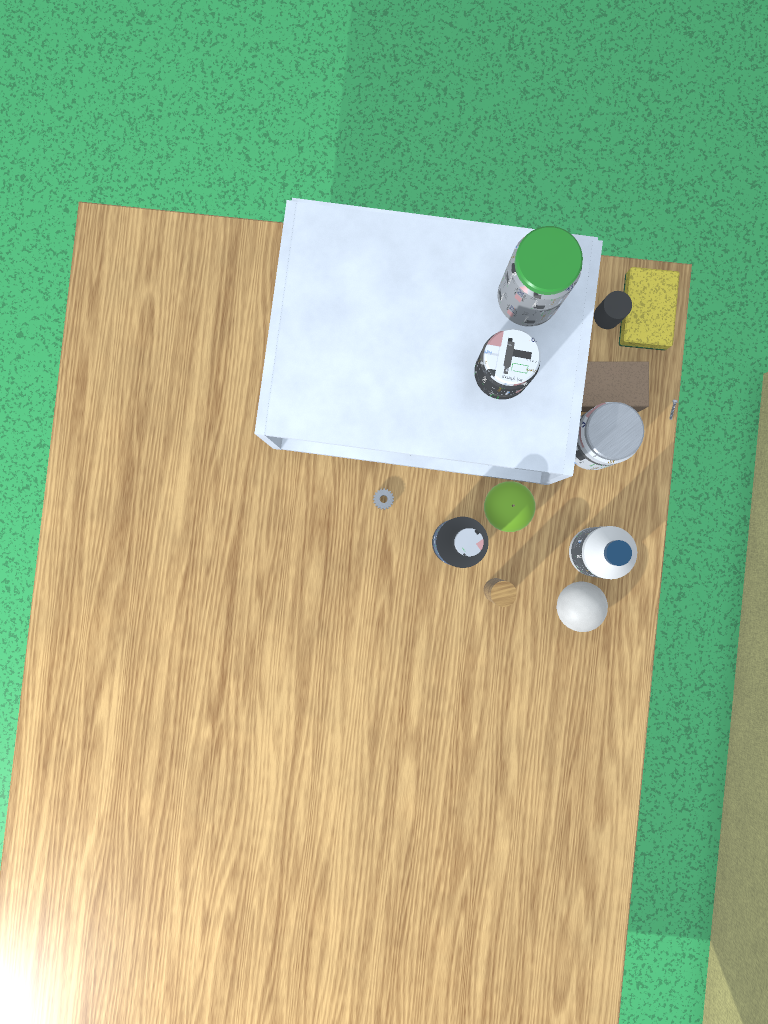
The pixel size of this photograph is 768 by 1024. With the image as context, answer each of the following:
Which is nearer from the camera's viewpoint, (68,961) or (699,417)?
(68,961)

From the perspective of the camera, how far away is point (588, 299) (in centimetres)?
106.9

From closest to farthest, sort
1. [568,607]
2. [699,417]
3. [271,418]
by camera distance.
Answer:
[271,418]
[568,607]
[699,417]

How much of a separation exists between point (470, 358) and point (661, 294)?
0.315 m

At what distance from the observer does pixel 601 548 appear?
1115mm

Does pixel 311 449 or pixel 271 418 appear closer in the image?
pixel 271 418

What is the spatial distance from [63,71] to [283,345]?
124.6 cm

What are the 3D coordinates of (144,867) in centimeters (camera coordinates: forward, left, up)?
(122.4, 31.1, -46.2)

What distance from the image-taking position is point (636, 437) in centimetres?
110.6

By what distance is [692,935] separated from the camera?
186.7 cm

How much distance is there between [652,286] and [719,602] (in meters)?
0.887

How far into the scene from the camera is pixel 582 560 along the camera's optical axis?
1153 millimetres

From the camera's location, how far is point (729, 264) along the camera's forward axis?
1910 mm

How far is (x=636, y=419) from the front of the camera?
3.631 feet

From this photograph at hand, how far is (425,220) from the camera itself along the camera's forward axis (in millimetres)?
1074

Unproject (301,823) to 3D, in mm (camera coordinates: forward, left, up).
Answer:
(1224, 107, -405)

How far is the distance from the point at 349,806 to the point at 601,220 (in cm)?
129.1
